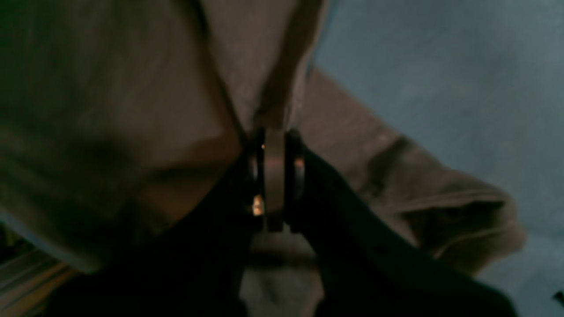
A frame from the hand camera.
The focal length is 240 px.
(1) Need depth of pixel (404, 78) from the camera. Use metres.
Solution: 0.135
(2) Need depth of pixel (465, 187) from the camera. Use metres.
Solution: 0.121
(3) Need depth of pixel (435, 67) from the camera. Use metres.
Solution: 0.131
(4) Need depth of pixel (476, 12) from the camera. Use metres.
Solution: 0.123
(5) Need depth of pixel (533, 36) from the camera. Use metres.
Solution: 0.121
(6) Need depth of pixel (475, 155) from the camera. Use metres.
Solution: 0.135
